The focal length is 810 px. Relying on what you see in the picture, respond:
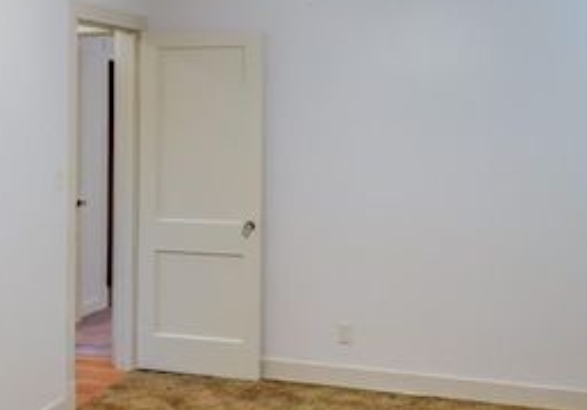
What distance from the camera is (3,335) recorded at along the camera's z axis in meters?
3.78

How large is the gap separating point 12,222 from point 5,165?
281mm

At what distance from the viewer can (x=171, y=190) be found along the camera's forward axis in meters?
5.12

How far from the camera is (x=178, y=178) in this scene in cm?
511

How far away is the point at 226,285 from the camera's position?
201 inches

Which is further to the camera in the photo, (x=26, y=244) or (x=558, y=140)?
(x=558, y=140)

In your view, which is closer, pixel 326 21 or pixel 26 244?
pixel 26 244

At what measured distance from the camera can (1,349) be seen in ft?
12.4

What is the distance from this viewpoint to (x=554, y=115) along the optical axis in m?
4.66

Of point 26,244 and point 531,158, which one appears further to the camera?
point 531,158

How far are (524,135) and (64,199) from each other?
258 centimetres

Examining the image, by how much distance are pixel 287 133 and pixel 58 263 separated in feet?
5.33

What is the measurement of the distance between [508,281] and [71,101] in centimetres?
264

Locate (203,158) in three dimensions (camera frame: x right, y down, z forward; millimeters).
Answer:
(-574, -299, 5071)

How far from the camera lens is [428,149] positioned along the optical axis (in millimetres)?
4818

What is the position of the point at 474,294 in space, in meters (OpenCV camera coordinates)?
(1.01, 0.49, 4.84)

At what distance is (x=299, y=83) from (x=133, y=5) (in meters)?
1.15

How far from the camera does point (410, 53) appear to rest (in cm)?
479

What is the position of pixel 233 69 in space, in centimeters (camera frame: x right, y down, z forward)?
(-38, -85, 498)

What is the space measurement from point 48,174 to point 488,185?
96.7 inches

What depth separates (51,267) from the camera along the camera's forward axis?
418cm
